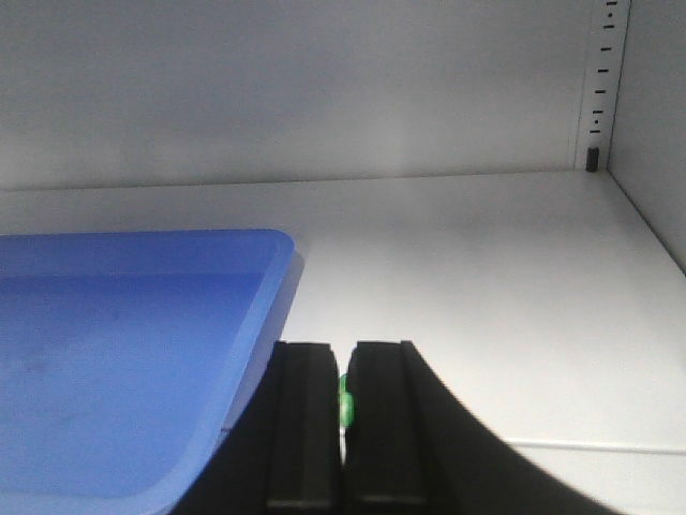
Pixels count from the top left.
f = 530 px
Input: Distance from camera to the side wall located at <654, 118> minus distance to the green spoon located at <345, 406>: what is it (m)?
Output: 0.343 m
Input: depth of pixel <412, 261>
Measure in m.
Output: 0.434 m
Input: What depth does the camera see pixel <495, 16> at (m)?
Output: 0.506 m
Input: How far is pixel <635, 202> from me, looking through this camera (m)?
Output: 0.484 m
Input: Is pixel <486, 126> or pixel <480, 318> the nearer one?
Output: pixel <480, 318>
Input: quick check: pixel <496, 44> or pixel <627, 323> closer to cam?
Output: pixel <627, 323>
Input: What's the 3D distance the green spoon located at <345, 406> to the side wall located at <654, 118> (m)?
Output: 0.447 m
Input: Based on this photo, what's the distance between pixel <412, 261> and pixel <496, 44> (m)?
Output: 0.242 m
